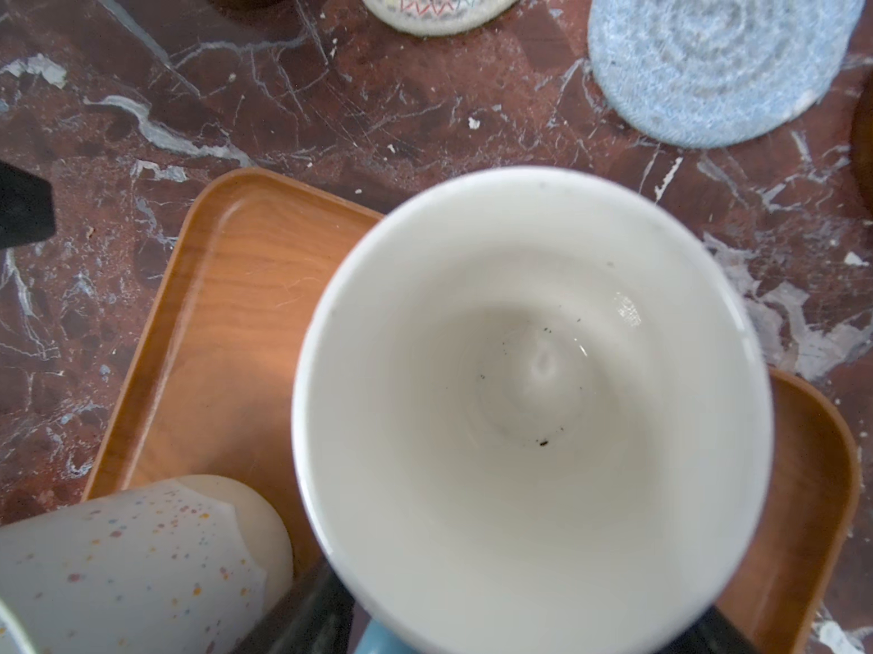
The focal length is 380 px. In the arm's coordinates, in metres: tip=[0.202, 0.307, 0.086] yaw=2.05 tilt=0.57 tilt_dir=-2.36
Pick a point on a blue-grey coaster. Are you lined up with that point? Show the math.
Blue-grey coaster: pixel (709, 71)
Spot straight below the gripper: (516, 472)
Error right in the image ≈ 0.085 m
Error up in the image ≈ 0.161 m
Image right, in the arm's axes = (cos(yaw), sin(yaw)) = (cos(2.05), sin(2.05)) = (-0.461, 0.887)
Image up, in the arm's axes = (-sin(yaw), cos(yaw)) = (-0.887, -0.461)
Move = error right × image right + error up × image up = 0.085 × (-0.461, 0.887) + 0.161 × (-0.887, -0.461) = (-0.182, 0.001) m
Goal = tip + move = (0.202, 0.307) + (-0.182, 0.001) = (0.020, 0.308) m
Length of the move = √((-0.182)² + 0.001²) = 0.182 m
Lined up (within 0.02 m)? 0.182 ≥ 0.02, so no
